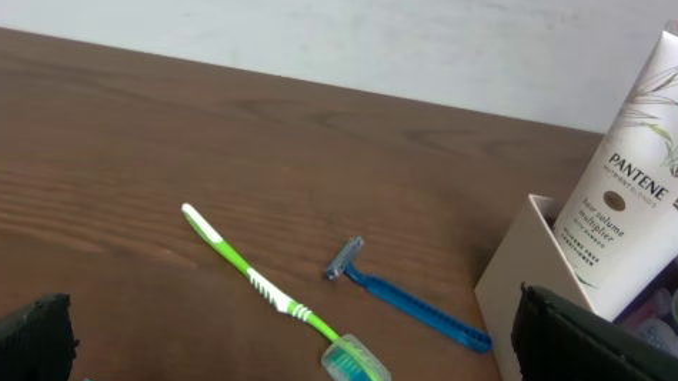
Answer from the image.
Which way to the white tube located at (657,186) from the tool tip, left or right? right
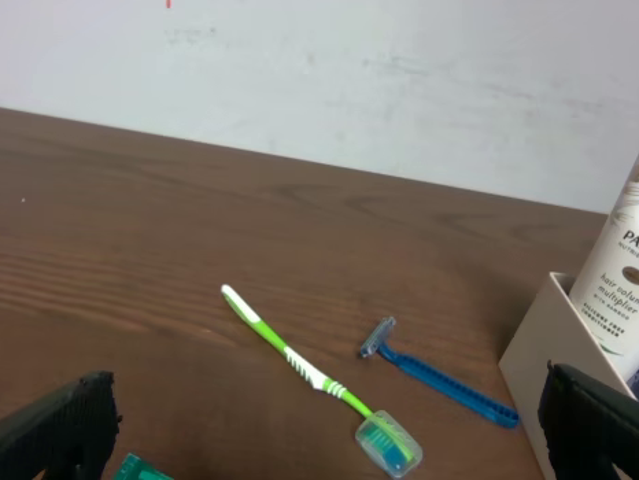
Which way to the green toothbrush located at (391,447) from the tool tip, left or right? right
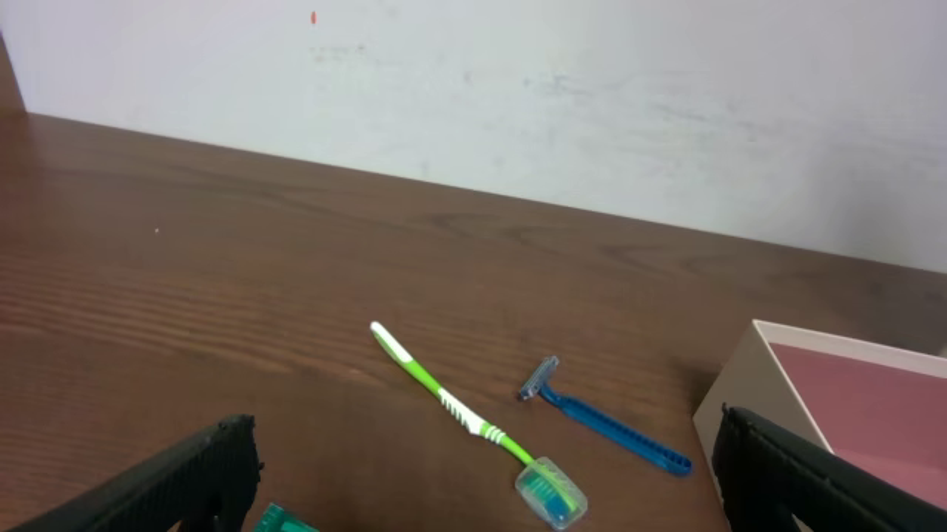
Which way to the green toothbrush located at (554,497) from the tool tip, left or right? right
